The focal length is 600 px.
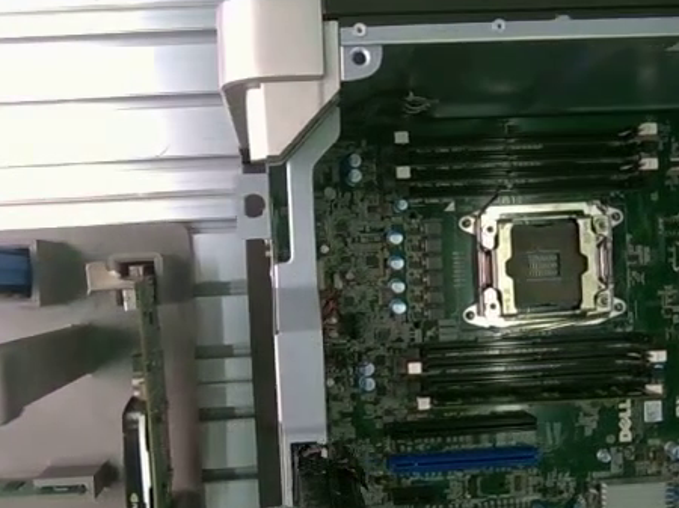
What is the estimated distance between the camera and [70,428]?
355 mm

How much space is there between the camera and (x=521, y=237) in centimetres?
36.9

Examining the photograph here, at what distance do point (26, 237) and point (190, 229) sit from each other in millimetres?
101

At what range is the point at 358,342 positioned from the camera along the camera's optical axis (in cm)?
35.9

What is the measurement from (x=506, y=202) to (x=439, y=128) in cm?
6.0

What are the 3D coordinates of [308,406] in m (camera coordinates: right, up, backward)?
(-0.011, -0.054, -0.206)

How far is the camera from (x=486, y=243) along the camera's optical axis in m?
0.37

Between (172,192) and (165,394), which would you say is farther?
(172,192)

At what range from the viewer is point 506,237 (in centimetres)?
36.5

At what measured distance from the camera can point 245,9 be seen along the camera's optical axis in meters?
0.21

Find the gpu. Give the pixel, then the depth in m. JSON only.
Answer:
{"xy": [141, 431], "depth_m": 0.284}

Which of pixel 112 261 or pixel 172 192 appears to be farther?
pixel 172 192

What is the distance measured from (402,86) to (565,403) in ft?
0.72

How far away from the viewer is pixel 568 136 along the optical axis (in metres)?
0.37

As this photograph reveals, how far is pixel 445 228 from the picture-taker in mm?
366

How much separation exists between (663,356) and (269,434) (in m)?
0.24

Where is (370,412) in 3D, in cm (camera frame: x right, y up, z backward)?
(1.9, -9.7, -35.9)

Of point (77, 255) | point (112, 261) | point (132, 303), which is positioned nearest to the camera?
point (132, 303)
